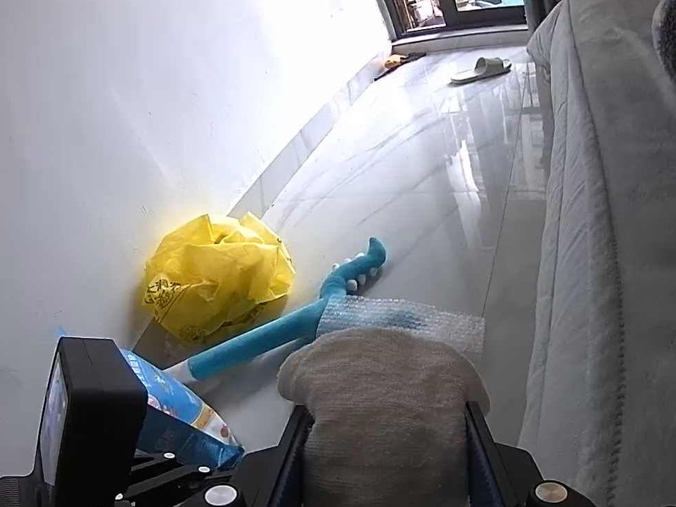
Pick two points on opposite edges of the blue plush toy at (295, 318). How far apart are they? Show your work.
Physical span: about 45.8 cm
Edges: (199, 380), (386, 260)
Span in the image = sqrt((386 - 199)^2 + (380 - 260)^2) = 222 px
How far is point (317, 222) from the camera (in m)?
1.099
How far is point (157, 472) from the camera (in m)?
0.215
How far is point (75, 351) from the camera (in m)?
0.138
